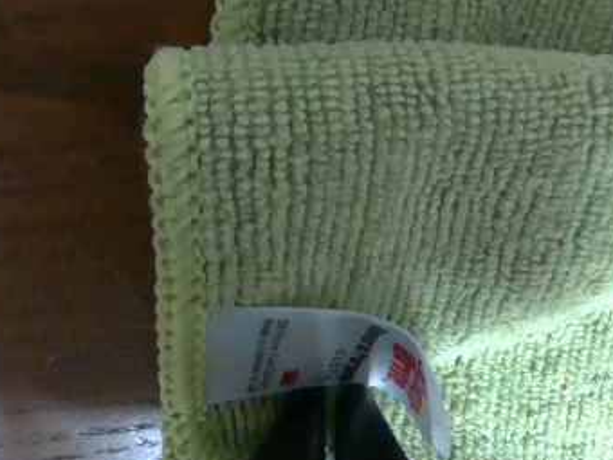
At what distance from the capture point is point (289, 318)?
0.082m

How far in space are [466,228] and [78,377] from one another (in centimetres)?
6.0

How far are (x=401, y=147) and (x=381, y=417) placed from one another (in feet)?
0.121

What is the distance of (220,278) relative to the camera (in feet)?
0.255

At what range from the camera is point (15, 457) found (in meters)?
0.089

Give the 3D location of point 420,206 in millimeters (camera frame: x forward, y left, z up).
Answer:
(80, -16, 3)

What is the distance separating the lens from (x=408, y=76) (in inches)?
2.94

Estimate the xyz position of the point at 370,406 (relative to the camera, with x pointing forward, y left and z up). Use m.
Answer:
(0.084, -0.009, -0.025)

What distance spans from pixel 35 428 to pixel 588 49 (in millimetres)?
103

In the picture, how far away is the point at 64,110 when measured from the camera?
74mm

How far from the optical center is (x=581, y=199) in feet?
0.280

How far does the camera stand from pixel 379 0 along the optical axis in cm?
7.9

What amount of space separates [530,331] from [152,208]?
66mm

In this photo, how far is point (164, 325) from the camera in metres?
0.079

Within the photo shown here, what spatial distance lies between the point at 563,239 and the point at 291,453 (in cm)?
5.1

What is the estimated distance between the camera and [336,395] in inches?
3.49

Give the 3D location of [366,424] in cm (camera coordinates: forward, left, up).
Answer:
(7.7, -0.8, -2.5)

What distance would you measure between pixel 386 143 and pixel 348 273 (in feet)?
0.062
